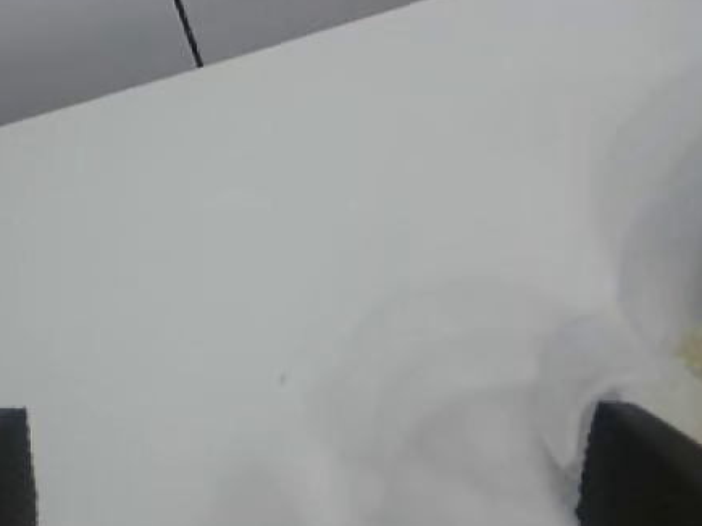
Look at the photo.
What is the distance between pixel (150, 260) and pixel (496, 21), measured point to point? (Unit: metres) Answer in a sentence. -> The Euclidean distance from pixel (150, 260) to pixel (496, 21) measures 0.205 metres.
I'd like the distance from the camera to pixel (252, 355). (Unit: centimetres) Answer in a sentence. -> Relative to the camera, pixel (252, 355) sits at a depth of 28.3 centimetres.
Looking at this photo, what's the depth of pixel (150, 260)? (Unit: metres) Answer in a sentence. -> In this image, the depth of pixel (150, 260) is roughly 0.329 metres.
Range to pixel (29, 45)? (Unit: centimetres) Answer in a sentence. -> The distance from the camera to pixel (29, 45) is 45.7 centimetres.
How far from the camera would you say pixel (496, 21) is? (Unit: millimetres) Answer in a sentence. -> Pixel (496, 21) is at a depth of 408 millimetres.
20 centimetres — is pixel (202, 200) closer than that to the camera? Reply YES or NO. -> NO
